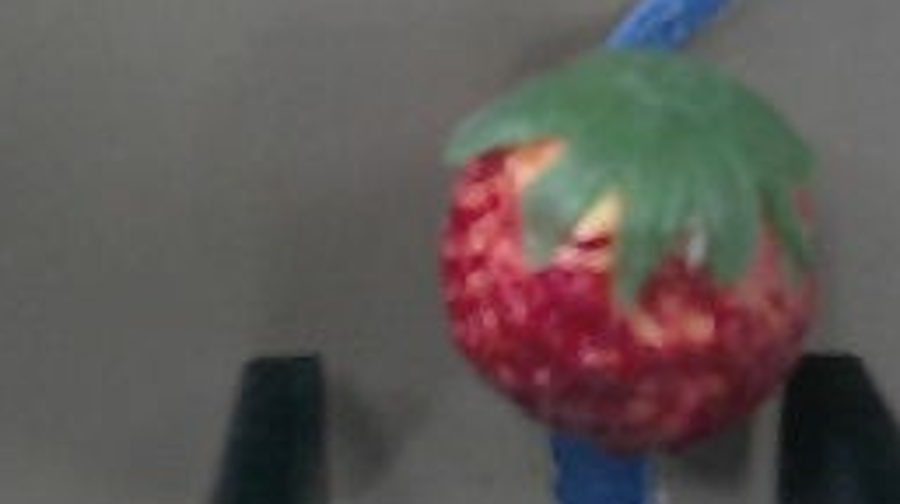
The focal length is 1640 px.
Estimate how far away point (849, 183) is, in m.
0.151
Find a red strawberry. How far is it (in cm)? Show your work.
Location: (625, 243)
Opposite edges: (626, 50), (626, 449)
Apparent size = 449 − 50 = 399 px
True size ≈ 3.2 cm
Depth = focal length × true size ÷ apparent size = 1640 × 3.2 ÷ 399 = 13.2 cm
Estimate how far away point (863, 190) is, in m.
0.151
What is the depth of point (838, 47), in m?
0.146
